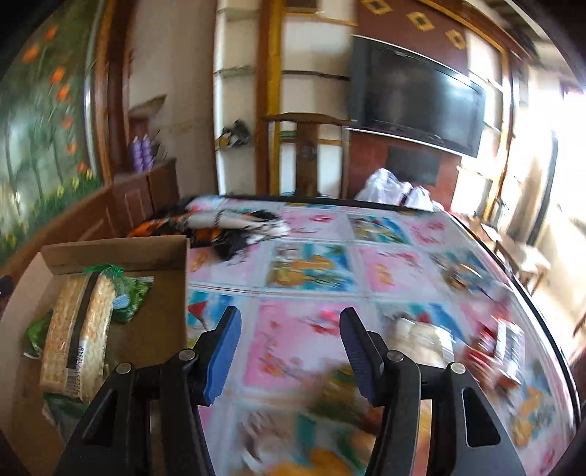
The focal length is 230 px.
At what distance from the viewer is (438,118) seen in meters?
1.14

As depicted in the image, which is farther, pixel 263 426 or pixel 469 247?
pixel 469 247

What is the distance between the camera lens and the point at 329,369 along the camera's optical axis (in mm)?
204

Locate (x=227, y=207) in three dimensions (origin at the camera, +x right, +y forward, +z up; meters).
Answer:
(-0.152, 0.534, 0.111)

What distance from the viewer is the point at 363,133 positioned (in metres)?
1.35

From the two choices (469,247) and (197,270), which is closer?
(197,270)

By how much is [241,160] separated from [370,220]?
1139 millimetres

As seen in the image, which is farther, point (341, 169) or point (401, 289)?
point (341, 169)

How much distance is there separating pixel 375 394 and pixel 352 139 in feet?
5.28

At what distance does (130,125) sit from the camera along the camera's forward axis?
3.242ft

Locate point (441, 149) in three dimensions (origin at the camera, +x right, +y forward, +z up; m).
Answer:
(1.229, 1.365, 0.830)

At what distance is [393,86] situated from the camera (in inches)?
41.31

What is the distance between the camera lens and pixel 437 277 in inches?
12.84

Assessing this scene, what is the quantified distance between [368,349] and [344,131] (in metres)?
1.11

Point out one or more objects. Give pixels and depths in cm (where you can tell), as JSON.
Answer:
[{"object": "wooden chair", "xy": [308, 154], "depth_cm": 100.2}, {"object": "long cracker pack", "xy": [79, 330]}, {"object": "dark television", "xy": [414, 99], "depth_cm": 108.3}, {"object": "open cardboard box", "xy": [147, 256]}, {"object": "counter", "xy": [385, 271], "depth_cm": 34.0}]

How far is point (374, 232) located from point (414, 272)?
0.456 feet

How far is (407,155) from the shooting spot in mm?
1415

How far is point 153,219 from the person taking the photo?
0.43 metres
